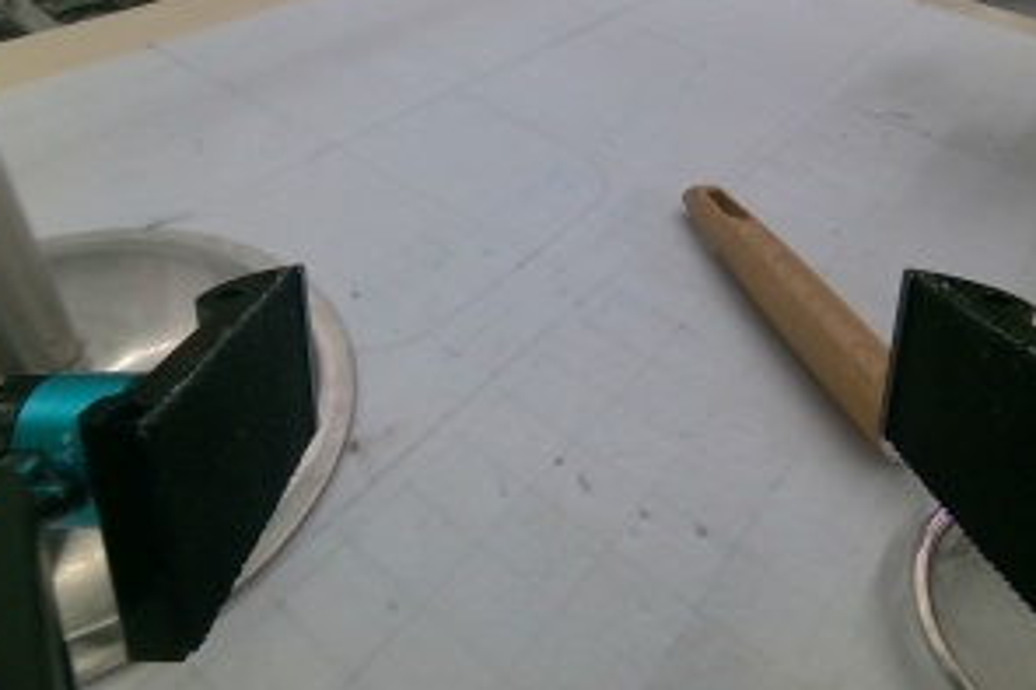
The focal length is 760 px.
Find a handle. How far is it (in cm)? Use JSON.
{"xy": [789, 302], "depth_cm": 23.2}
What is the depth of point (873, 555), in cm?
18.6
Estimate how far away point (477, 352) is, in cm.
22.6
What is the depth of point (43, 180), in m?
0.27
